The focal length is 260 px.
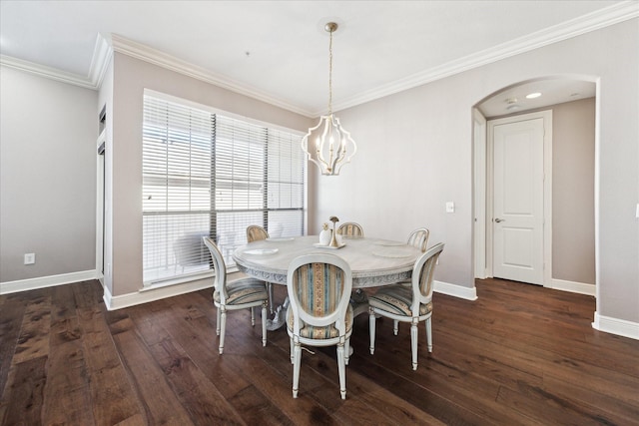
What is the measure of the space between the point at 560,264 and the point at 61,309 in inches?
252

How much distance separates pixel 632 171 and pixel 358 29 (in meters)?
2.85

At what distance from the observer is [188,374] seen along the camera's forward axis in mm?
1850

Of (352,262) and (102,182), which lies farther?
(102,182)

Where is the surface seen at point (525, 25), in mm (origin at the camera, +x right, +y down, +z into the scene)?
(2049, -1865, 2605)

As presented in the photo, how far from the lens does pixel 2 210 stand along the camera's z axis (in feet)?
10.8

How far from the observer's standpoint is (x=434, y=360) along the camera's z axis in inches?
79.6

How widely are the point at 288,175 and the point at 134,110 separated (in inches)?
96.2

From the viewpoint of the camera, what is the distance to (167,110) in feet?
10.9

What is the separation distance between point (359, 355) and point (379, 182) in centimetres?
271

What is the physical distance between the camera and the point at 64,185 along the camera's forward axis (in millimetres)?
3719

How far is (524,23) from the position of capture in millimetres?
2576

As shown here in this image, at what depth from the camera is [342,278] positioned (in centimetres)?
159

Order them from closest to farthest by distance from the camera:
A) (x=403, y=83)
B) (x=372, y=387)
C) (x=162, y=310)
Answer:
(x=372, y=387), (x=162, y=310), (x=403, y=83)

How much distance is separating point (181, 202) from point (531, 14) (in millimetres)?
4309

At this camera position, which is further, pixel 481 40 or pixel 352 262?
pixel 481 40

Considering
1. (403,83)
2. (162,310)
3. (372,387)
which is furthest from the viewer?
(403,83)

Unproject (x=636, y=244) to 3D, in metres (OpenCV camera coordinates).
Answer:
(2.84, 0.29, 2.35)

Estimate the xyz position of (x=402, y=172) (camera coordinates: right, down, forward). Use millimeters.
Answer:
(1238, -608, 3895)

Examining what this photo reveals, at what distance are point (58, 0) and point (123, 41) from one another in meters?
0.57

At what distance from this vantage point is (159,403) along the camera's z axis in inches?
62.3

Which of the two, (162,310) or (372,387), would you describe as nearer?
(372,387)

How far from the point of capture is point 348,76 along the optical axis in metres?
3.67
